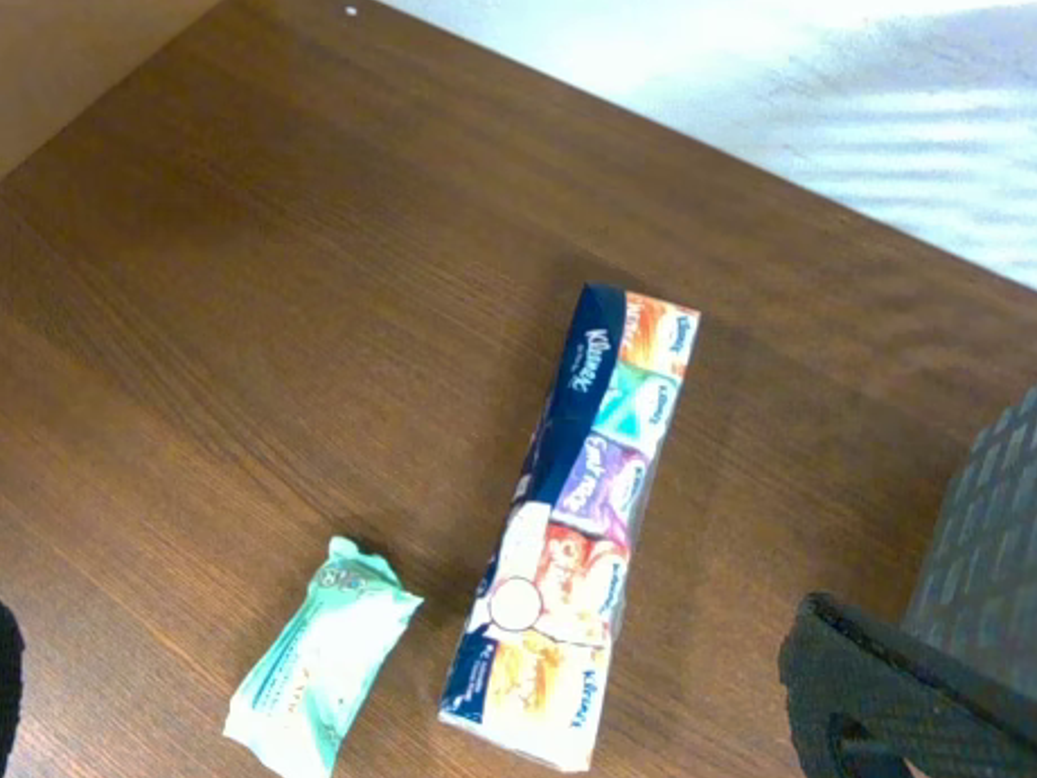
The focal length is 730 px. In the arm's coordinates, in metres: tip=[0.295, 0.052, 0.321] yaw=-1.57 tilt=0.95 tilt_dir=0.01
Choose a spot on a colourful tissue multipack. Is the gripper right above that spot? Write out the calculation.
Colourful tissue multipack: at (535, 646)
Going straight down, the gripper lands at: (430, 743)
Error right in the image ≈ 0.051 m
Error up in the image ≈ 0.041 m
Image right, in the arm's axes = (cos(yaw), sin(yaw)) = (cos(-1.57), sin(-1.57)) = (0.001, -1.000)
Image up, in the arm's axes = (-sin(yaw), cos(yaw)) = (1.000, 0.001)
Move = error right × image right + error up × image up = 0.051 × (0.001, -1.000) + 0.041 × (1.000, 0.001) = (0.041, -0.051) m
New position = tip + move = (0.295, 0.052) + (0.041, -0.051) = (0.336, 0.001) m
Distance to move = √(0.041² + (-0.051)²) = 0.065 m
Lined up (within 0.02 m)? 0.065 ≥ 0.02, so no
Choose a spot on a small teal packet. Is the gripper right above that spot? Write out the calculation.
Small teal packet: at (300, 695)
Going straight down, the gripper lands at: (430, 743)
Error right in the image ≈ -0.064 m
Error up in the image ≈ 0.019 m
Image right, in the arm's axes = (cos(yaw), sin(yaw)) = (cos(-1.57), sin(-1.57)) = (0.001, -1.000)
Image up, in the arm's axes = (-sin(yaw), cos(yaw)) = (1.000, 0.001)
Move = error right × image right + error up × image up = -0.064 × (0.001, -1.000) + 0.019 × (1.000, 0.001) = (0.019, 0.064) m
New position = tip + move = (0.295, 0.052) + (0.019, 0.064) = (0.314, 0.116) m
Distance to move = √(0.019² + 0.064²) = 0.067 m
Lined up (within 0.02 m)? 0.067 ≥ 0.02, so no
